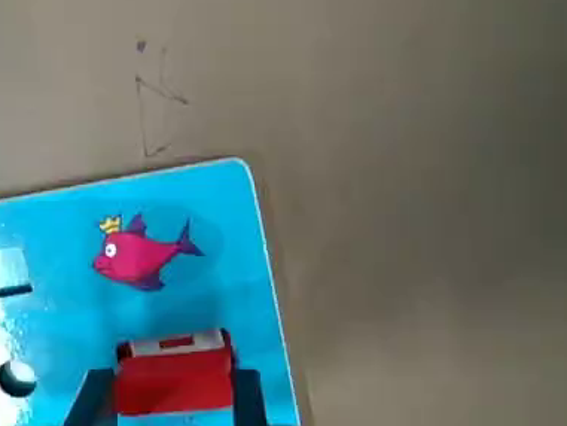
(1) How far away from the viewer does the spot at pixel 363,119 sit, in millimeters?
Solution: 157 millimeters from the camera.
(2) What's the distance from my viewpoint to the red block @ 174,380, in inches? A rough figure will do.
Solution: 6 inches from the camera.
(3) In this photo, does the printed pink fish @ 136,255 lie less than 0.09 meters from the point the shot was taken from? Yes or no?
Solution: No.
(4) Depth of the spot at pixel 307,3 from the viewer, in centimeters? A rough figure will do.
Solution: It's about 15 centimeters away.
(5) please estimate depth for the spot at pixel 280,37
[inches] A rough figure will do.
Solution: It's 6 inches away.
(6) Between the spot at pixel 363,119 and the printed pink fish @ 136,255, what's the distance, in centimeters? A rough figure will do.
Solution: Close to 7 centimeters.
